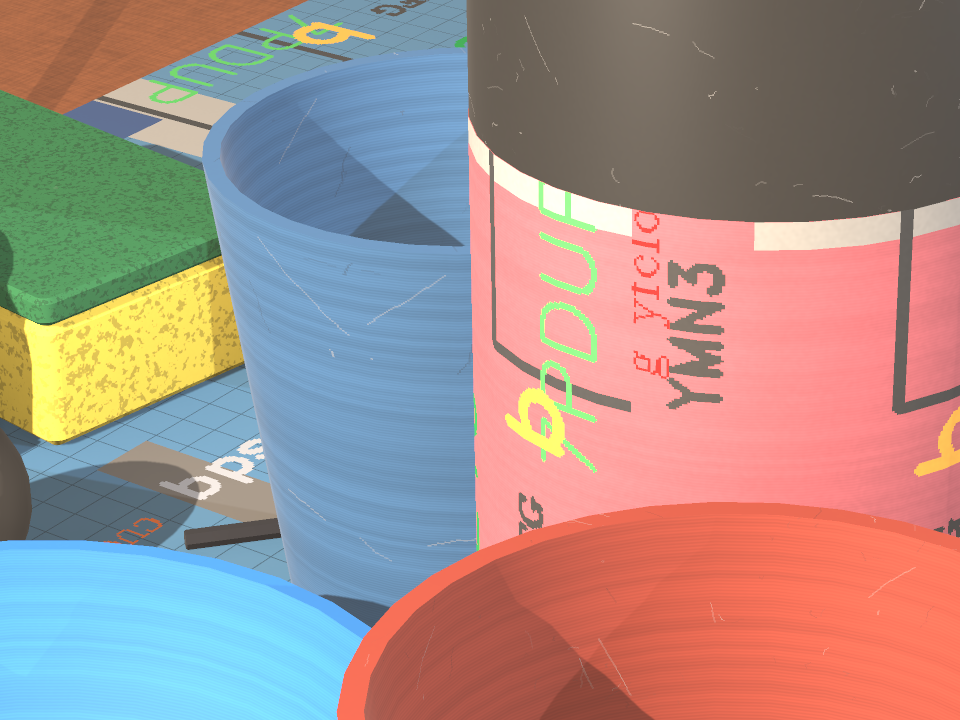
The spot at pixel (854, 254) closer than the spot at pixel (91, 312)? -> Yes
Distance from camera to the spot at pixel (329, 165) minus distance to the spot at pixel (473, 87): what is it? Roughly is fine. -> Around 17 cm deeper.
Estimate, in the real 3D scene, the distance from the spot at pixel (5, 177) to the spot at pixel (854, 254). Roughly is fine. -> Straight line: 34 cm.
How far does the camera sit from the spot at pixel (913, 86)? Roughly is fine. -> I'd say 37 cm.
Tell me the distance from the camera to the spot at pixel (5, 177). Roughly is fine. -> Close to 69 cm.
